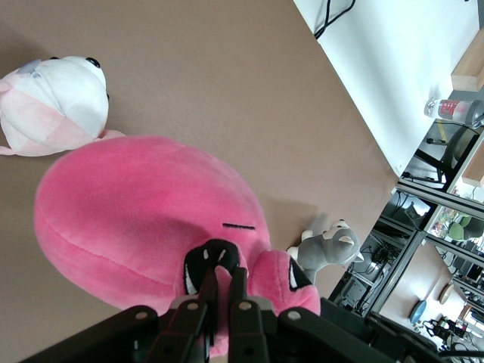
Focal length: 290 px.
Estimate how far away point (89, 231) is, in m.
0.181
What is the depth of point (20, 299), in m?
0.483
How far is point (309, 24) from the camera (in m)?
0.655
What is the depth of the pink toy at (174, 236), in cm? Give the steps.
Actual size ~ 19.4 cm
Edge pixels: (47, 173), (319, 308)
Size in the image = sqrt((319 - 47)**2 + (308 - 173)**2) = 304 px
Depth = focal length * actual size / size in the image = 290 * 19.4 / 304 = 18.5 cm
